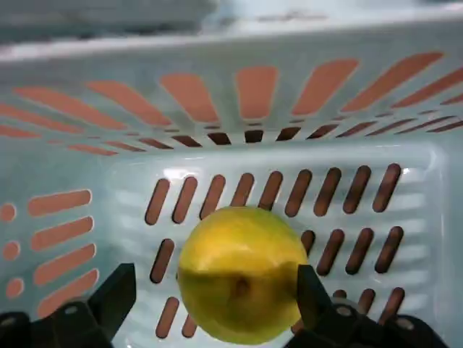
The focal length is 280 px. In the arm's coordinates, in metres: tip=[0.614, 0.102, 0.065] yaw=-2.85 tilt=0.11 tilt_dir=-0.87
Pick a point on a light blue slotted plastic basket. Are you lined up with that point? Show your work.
Light blue slotted plastic basket: pixel (106, 117)
Going straight down, the gripper lands at: (217, 269)
Gap right in the image: about -0.035 m
Gap up in the image: about 0.074 m
Image right, in the arm's axes = (cos(yaw), sin(yaw)) = (cos(-2.85), sin(-2.85)) = (-0.958, -0.287)
Image up, in the arm's axes = (-sin(yaw), cos(yaw)) = (0.287, -0.958)
Move = gap right * image right + gap up * image up = -0.035 * (-0.958, -0.287) + 0.074 * (0.287, -0.958) = (0.055, -0.061) m
New position = tip + move = (0.614, 0.102) + (0.055, -0.061) = (0.669, 0.041) m
Length of the move = sqrt(0.055^2 + (-0.061)^2) = 0.082 m
Lined up (within 0.02 m)? 0.082 >= 0.02, so no
